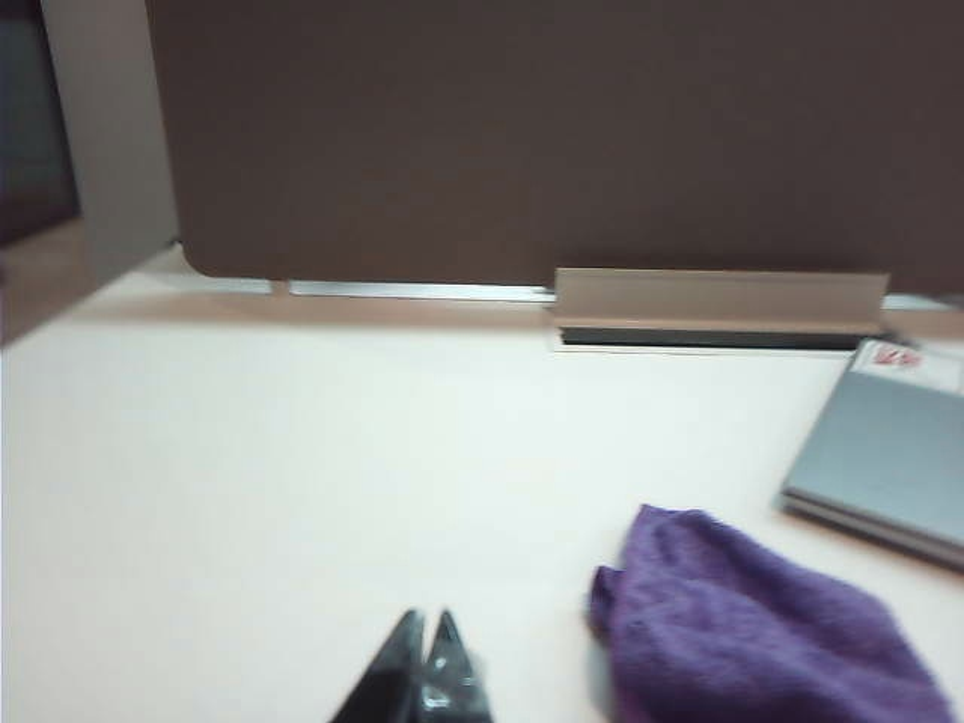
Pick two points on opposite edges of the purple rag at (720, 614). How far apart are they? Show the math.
Actual span ≈ 13.6 cm
Endpoints: (591, 614), (889, 614)
Apparent span = 889 - 591 = 298 px
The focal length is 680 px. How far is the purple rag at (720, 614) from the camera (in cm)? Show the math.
Distance from the camera = focal length · actual span / apparent span = 680 · 13.6 / 298 = 31.0 cm
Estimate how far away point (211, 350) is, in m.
0.65
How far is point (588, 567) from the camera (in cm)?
38.0
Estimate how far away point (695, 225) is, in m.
0.76
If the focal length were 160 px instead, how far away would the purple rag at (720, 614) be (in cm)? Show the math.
Distance from the camera = focal length · actual span / apparent span = 160 · 13.6 / 298 = 7.3 cm
